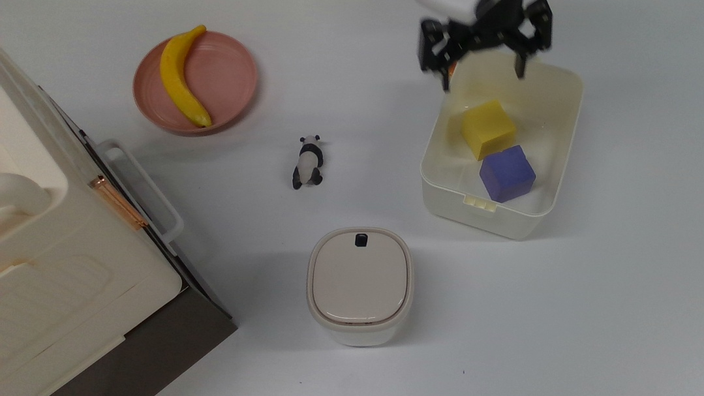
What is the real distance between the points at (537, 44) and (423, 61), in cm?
13.5
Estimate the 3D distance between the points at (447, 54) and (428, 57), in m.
0.024
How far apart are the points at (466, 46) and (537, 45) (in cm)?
9.1
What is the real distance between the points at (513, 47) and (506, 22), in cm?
6.2
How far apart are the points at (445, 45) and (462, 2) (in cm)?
15.3
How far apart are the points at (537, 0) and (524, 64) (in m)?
0.080
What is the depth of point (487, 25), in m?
0.590
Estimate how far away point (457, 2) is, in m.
0.511
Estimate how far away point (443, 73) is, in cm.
67.7
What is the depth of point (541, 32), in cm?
64.8
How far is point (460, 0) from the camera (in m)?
0.510
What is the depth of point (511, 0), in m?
0.573
